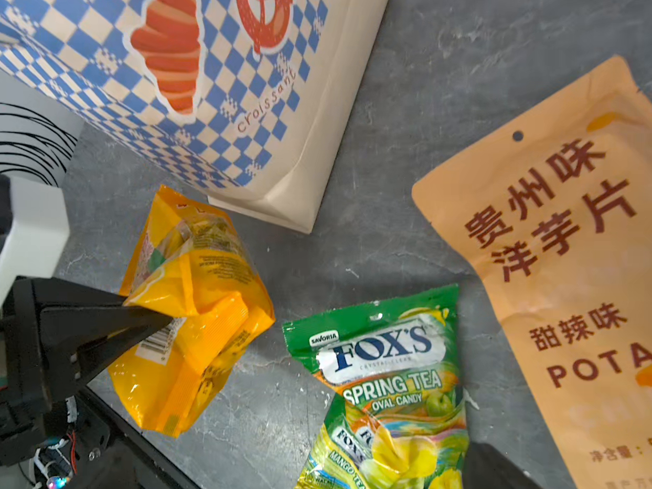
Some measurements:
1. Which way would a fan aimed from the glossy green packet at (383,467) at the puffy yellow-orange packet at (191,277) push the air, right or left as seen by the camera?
left
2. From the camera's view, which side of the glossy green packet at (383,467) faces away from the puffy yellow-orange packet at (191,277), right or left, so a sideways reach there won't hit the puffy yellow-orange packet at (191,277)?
right
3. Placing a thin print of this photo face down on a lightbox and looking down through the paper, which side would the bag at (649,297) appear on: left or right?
left
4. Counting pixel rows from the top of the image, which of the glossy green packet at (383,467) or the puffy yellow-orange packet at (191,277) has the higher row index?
the glossy green packet
